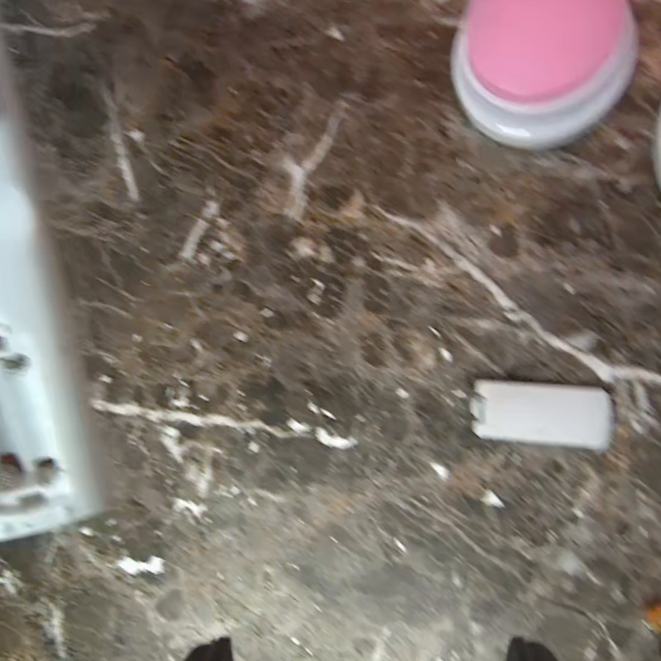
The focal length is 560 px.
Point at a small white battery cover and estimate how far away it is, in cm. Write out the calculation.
Position in the image: (522, 412)
Edge pixels: (470, 406), (613, 420)
Size in the image = sqrt((613 - 470)^2 + (420 - 406)^2) = 144 px
Actual size ≈ 6.5 cm
Distance from the camera = focal length * actual size / size in the image = 560 * 6.5 / 144 = 25.3 cm
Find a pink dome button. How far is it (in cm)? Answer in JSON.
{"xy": [549, 9], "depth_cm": 25.7}
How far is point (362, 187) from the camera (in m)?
0.310
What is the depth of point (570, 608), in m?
0.253
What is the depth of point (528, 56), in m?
0.258
